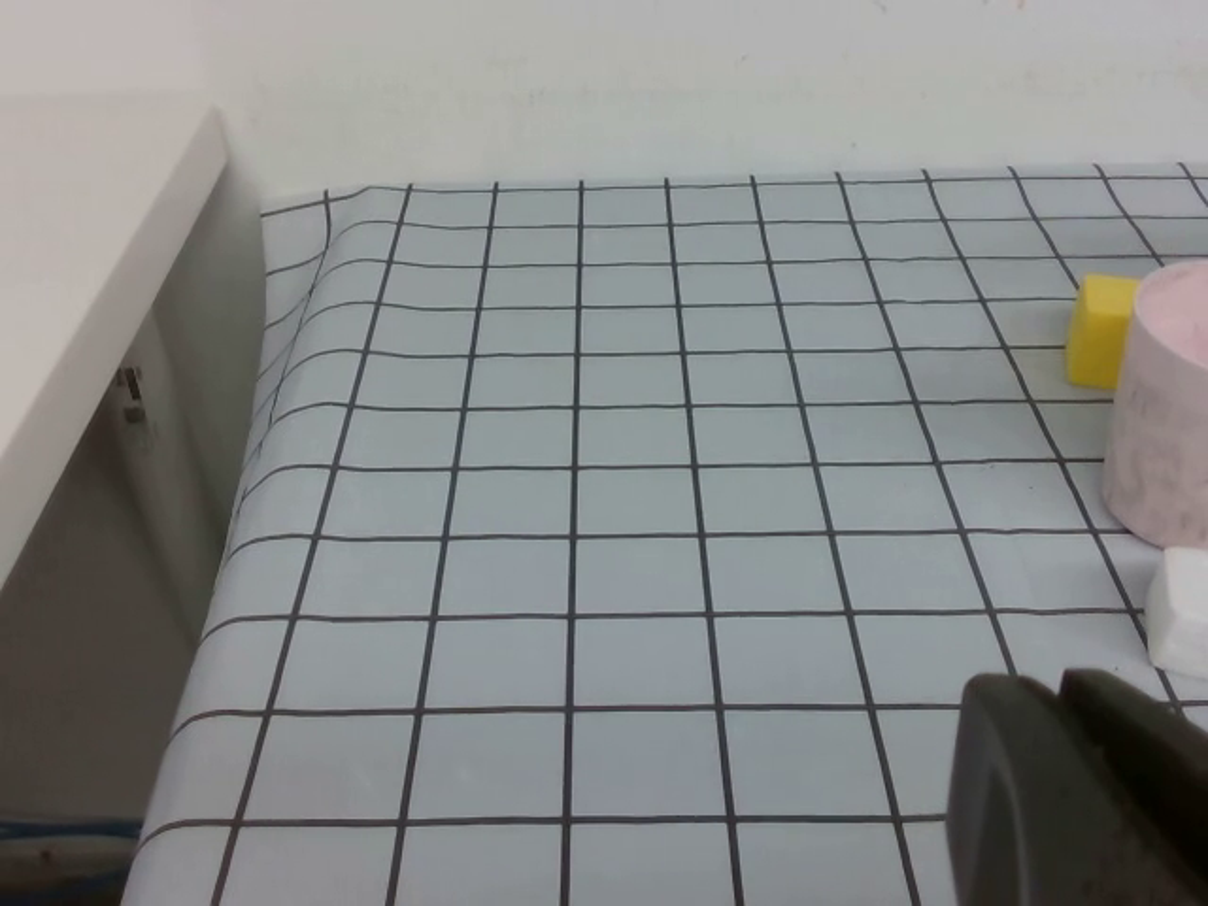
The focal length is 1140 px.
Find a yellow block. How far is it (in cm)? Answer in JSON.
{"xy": [1105, 297], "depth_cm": 52.9}
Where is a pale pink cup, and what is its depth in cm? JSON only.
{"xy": [1156, 470], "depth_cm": 42.8}
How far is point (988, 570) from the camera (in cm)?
44.6
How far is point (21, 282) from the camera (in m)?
0.518
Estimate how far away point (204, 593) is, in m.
0.886
